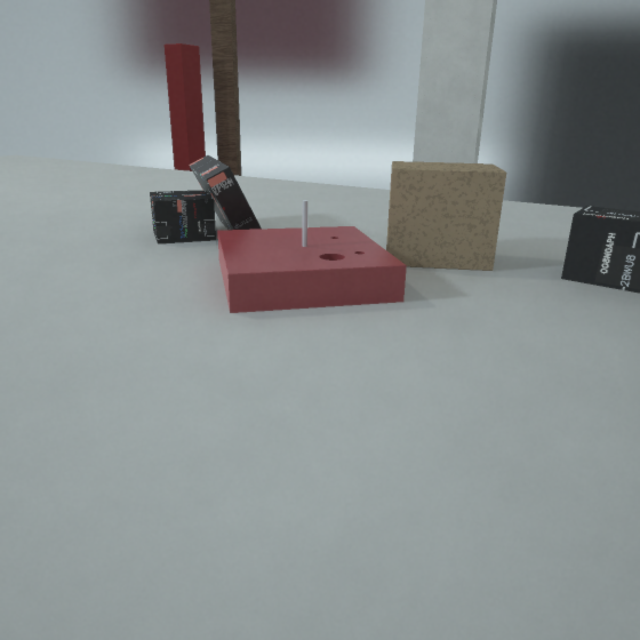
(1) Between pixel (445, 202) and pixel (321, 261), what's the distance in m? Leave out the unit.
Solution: 0.143
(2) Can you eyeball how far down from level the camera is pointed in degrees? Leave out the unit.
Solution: 22
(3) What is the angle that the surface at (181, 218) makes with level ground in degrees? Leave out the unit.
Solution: 90
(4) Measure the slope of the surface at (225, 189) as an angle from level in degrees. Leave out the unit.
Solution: 90
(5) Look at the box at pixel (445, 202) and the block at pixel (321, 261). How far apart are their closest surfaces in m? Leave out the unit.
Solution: 0.020
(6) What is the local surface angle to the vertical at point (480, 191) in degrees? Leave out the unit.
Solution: 0
